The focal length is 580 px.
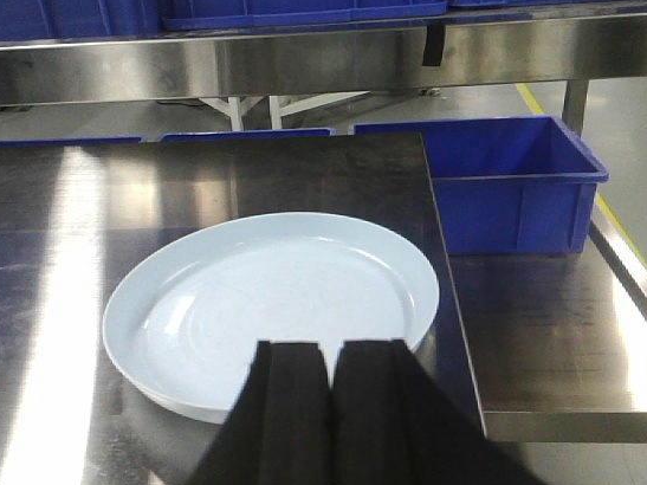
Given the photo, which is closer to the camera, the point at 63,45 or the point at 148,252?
the point at 148,252

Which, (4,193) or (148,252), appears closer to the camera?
(148,252)

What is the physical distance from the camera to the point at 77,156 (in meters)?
0.596

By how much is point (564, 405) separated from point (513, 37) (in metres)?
0.472

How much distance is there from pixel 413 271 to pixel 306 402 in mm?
263

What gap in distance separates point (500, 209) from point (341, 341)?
0.671m

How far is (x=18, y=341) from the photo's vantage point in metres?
0.340

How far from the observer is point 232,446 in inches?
3.41

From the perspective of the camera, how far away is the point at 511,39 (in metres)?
0.549

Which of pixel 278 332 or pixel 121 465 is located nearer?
pixel 121 465

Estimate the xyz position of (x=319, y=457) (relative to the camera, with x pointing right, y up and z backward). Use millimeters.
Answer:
(0, -30, -84)

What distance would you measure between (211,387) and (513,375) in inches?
25.23

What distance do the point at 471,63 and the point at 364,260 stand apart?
286 millimetres

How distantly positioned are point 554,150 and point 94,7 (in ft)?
2.509

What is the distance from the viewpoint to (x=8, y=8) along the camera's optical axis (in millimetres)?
645

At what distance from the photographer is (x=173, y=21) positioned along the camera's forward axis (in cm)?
73.1

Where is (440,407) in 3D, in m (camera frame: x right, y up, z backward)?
(0.018, -0.026, -0.092)

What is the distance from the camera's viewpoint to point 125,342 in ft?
1.042

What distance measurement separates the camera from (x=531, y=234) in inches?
36.87

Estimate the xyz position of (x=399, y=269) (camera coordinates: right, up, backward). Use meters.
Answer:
(0.047, -0.016, -0.363)

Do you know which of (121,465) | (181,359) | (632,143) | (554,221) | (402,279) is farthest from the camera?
(632,143)

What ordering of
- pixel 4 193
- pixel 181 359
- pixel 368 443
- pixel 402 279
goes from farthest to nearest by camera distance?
1. pixel 4 193
2. pixel 402 279
3. pixel 181 359
4. pixel 368 443

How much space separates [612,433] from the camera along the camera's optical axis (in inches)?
29.47
